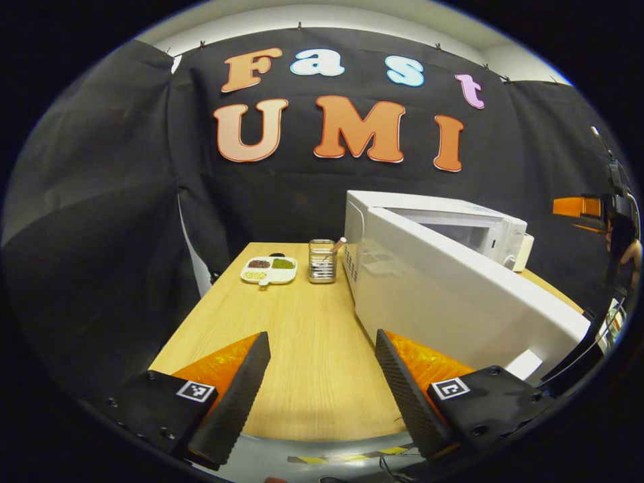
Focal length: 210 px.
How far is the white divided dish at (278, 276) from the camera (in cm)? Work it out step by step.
Actual span: about 16.5 cm
Edges: (241, 271), (296, 271)
Span in pixels = 296 - 241 = 55 px
Distance = focal length * actual span / span in pixels = 210 * 16.5 / 55 = 63.0 cm
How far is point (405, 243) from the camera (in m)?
0.262
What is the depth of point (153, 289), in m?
0.693
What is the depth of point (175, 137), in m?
0.742
